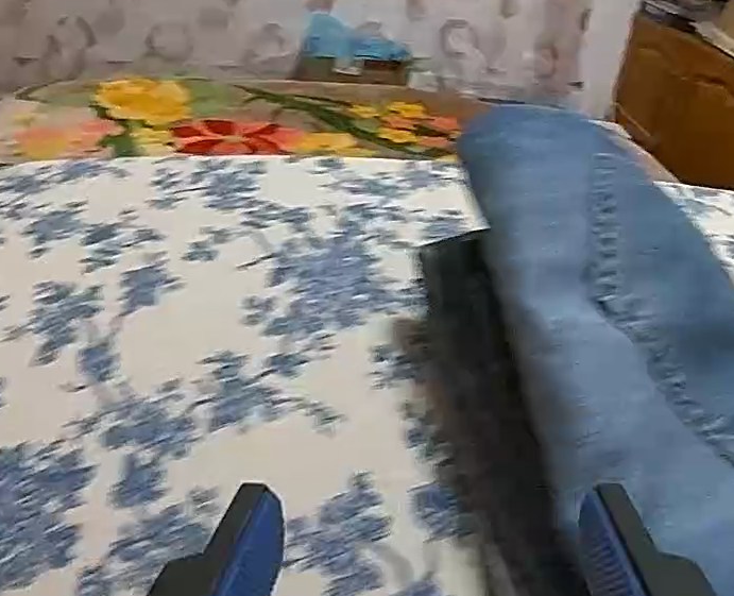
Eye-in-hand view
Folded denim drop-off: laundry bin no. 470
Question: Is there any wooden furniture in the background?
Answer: Yes, there is a brown wooden cabinet in the background.

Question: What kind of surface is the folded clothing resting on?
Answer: A floral fabric cover

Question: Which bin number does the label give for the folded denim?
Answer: Bin no. 470

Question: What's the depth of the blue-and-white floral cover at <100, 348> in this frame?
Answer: 10.4 in.

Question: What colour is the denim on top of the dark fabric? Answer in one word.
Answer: Blue

